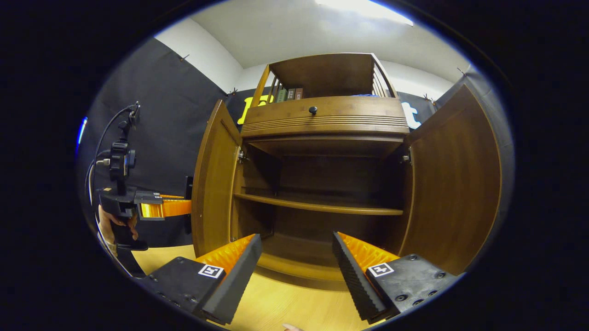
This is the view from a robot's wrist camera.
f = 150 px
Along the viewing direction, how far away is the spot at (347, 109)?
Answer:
Approx. 42.5 centimetres
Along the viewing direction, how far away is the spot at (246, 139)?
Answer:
Approx. 56.8 centimetres
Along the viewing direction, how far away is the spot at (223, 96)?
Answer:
Approx. 130.0 centimetres
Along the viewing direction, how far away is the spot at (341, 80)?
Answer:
Approx. 79.7 centimetres
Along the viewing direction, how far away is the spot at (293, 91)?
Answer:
Approx. 89.9 centimetres
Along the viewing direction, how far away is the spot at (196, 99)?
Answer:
Approx. 95.1 centimetres
